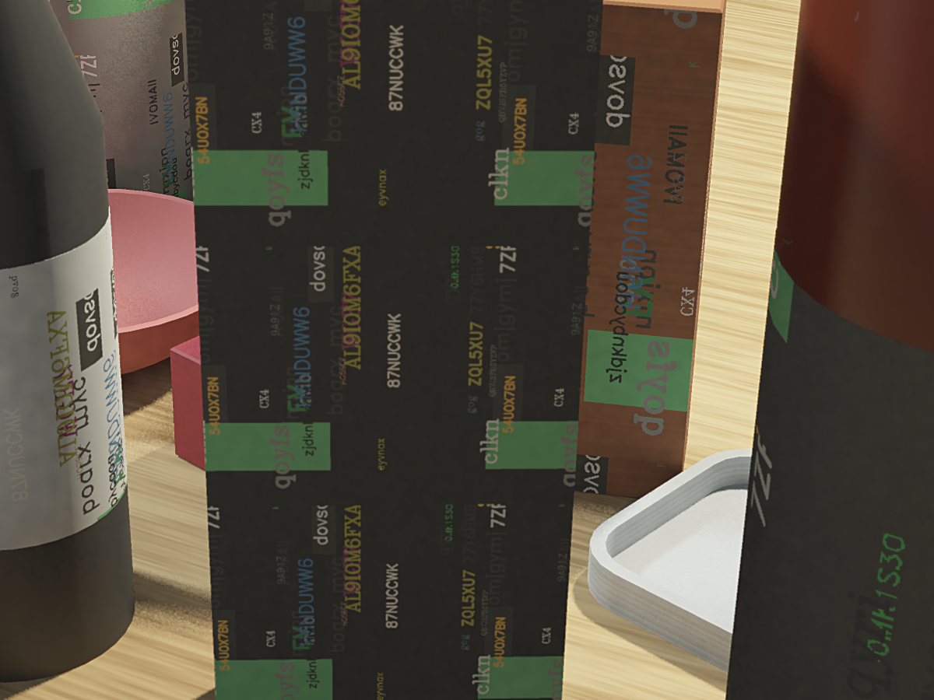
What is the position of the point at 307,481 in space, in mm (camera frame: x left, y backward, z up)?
(31, -395, -26)

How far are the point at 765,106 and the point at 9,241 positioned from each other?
485 millimetres

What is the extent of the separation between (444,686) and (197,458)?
194 millimetres

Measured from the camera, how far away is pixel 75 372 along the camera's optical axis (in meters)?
0.47

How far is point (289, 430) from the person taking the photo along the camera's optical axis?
15.31 inches

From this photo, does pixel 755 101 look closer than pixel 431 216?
No

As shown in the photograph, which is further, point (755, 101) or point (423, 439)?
point (755, 101)

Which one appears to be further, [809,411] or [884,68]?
[809,411]

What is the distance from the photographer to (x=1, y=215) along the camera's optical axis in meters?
0.45

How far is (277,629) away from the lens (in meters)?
0.41

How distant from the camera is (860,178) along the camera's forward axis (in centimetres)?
34.1

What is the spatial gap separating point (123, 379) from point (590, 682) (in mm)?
208

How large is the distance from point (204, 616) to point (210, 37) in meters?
0.22

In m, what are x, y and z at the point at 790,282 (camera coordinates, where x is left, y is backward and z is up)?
(-0.059, -0.367, 0.012)

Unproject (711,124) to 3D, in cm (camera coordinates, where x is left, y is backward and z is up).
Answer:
(-6.4, -52.9, 6.0)

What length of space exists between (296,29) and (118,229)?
1.171ft

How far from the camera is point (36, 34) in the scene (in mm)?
445

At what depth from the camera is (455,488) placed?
1.304ft

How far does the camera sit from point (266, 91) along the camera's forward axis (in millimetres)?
356

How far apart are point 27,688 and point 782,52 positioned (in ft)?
1.78

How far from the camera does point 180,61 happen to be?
709 mm

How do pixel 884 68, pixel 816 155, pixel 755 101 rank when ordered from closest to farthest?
1. pixel 884 68
2. pixel 816 155
3. pixel 755 101

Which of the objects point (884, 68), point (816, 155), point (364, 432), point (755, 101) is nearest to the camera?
point (884, 68)
